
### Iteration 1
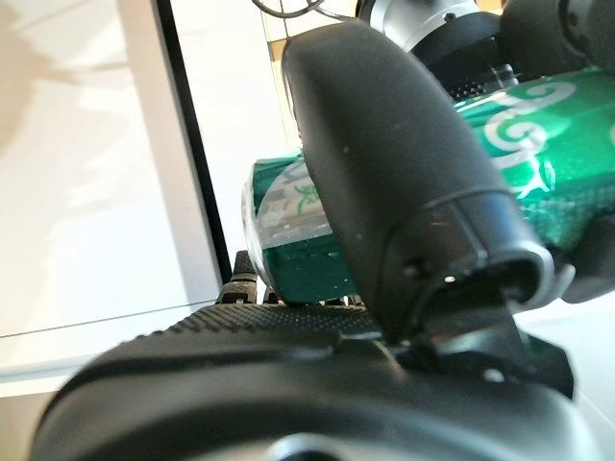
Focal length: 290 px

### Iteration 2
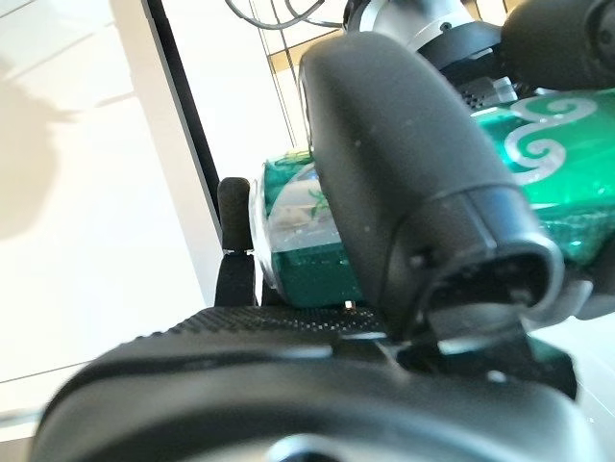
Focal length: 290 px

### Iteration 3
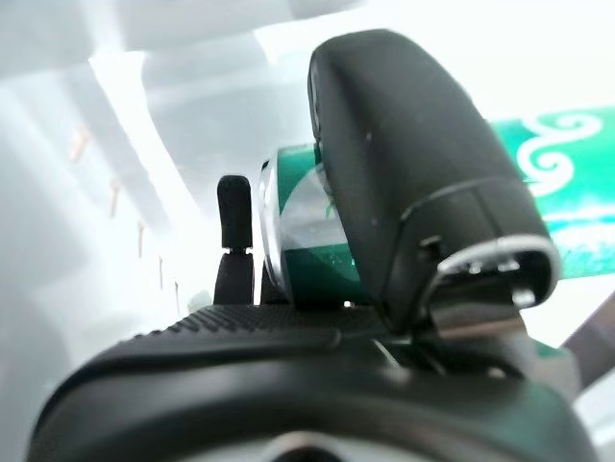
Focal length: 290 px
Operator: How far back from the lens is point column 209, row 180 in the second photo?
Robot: 0.368 metres.
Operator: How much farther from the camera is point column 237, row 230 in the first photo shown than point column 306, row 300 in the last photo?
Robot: 0.269 metres.
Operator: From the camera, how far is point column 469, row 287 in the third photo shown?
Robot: 0.051 metres.
